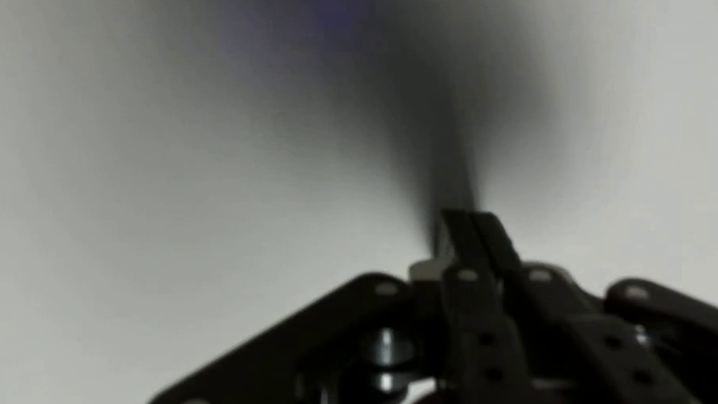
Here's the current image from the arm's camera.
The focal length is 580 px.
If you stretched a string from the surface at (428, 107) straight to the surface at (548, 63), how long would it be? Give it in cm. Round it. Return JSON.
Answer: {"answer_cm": 4}
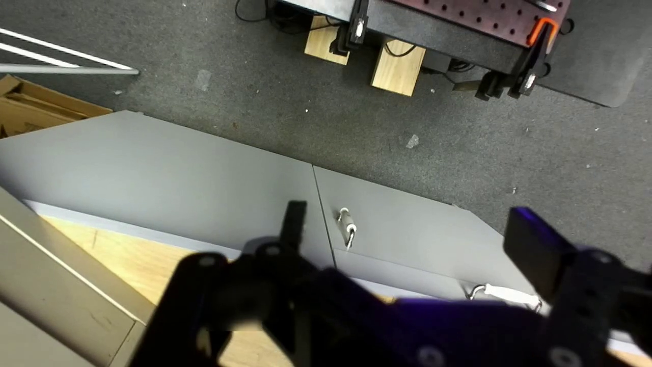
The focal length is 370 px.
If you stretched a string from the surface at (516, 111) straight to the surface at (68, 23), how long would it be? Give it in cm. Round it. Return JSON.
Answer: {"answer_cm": 157}
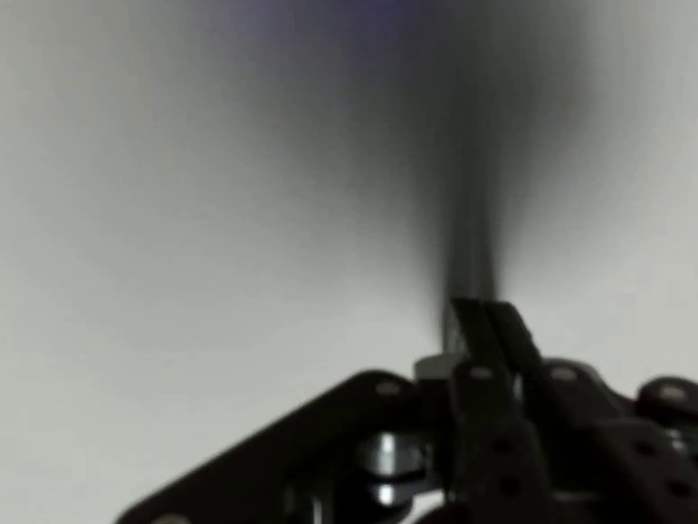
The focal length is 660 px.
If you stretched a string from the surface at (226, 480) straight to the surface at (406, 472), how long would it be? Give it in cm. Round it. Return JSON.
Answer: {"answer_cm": 4}
